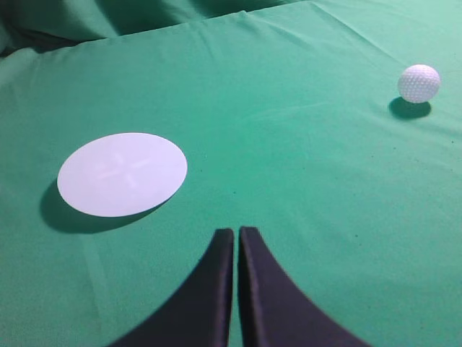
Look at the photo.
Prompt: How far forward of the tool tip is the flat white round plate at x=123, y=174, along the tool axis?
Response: 212 millimeters.

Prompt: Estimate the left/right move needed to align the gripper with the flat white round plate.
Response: Left: 107 millimeters.

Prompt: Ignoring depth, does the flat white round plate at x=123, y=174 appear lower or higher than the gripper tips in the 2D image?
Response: Higher.

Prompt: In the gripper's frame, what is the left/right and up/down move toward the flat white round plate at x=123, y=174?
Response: Left: 107 millimeters, then down: 61 millimeters.

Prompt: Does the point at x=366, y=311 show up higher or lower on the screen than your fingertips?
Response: Lower.

